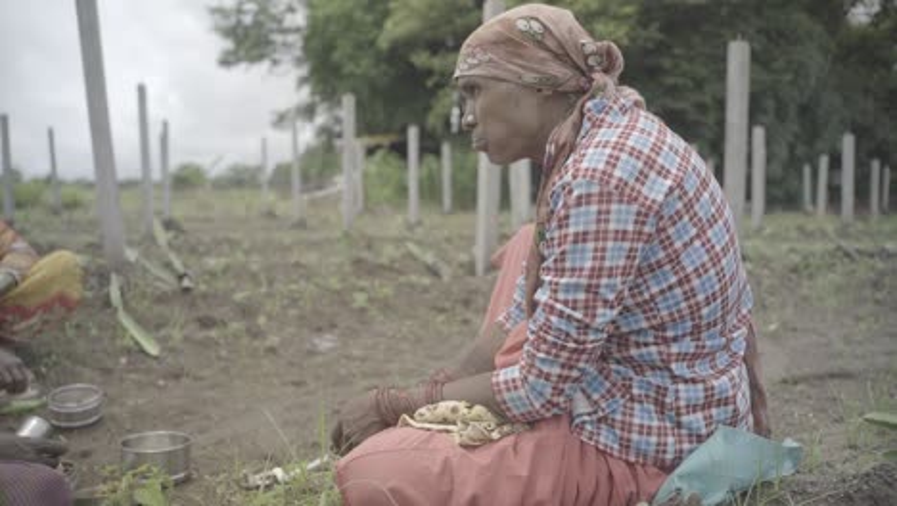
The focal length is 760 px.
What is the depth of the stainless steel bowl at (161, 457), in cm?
279.9
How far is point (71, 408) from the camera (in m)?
3.498
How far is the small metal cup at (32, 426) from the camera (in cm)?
289.3
